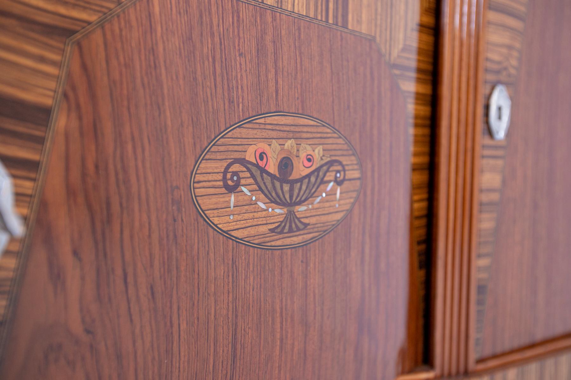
Question: What's the length of the vector from the metal keyhole escutcheon at [499, 112] to pixel [479, 106]? No need to be exact.
Answer: Approx. 0.03 metres.

Question: What's the length of the vector from pixel [477, 199] to the oval marquetry medallion at [277, 180]? No need to be exact.
Answer: Approx. 0.21 metres.

Question: What's the length of the vector from pixel [85, 200] to pixel [5, 222]? No need to be exact.
Answer: Approx. 0.05 metres.

Question: What is the depth value of pixel [85, 200]? No need to be exact.
Answer: Approx. 0.32 metres.

